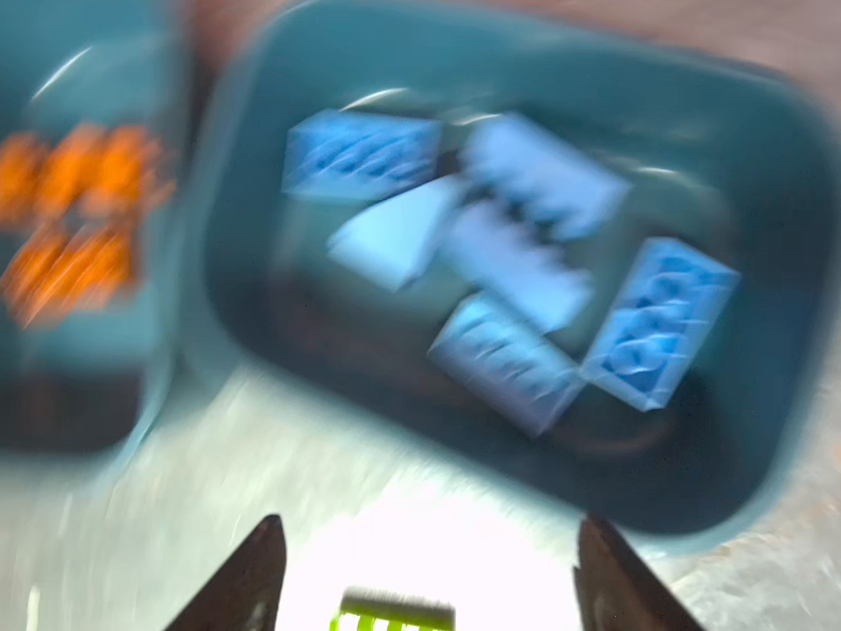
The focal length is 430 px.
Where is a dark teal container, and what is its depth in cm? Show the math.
Pixel: (725, 148)
Edge pixels: (193, 167), (826, 338)
Apparent span = √((826 - 193)² + (338 - 167)²) = 656 px
Physical span ≈ 25.4 cm
Depth = focal length · physical span / apparent span = 430 · 25.4 / 656 = 16.6 cm
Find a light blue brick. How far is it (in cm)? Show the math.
Pixel: (678, 287)
Edge pixels: (614, 395), (697, 251)
Apparent span = √((697 - 614)² + (395 - 251)²) = 166 px
Physical span ≈ 6.9 cm
Depth = focal length · physical span / apparent span = 430 · 6.9 / 166 = 17.9 cm
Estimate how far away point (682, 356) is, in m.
0.188
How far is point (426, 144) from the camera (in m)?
0.216
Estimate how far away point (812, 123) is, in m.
0.148
